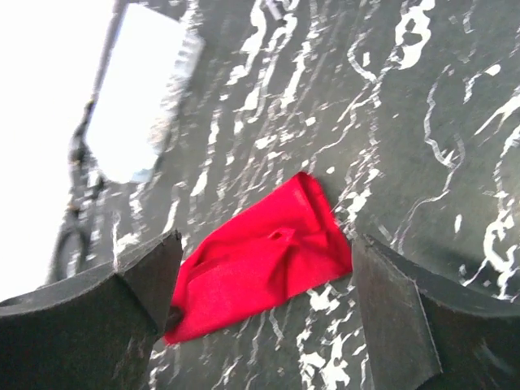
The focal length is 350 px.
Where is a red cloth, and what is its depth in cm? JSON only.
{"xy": [275, 252], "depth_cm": 26.2}
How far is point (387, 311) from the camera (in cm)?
9.9
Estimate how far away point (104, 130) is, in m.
0.471
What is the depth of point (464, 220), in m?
0.214
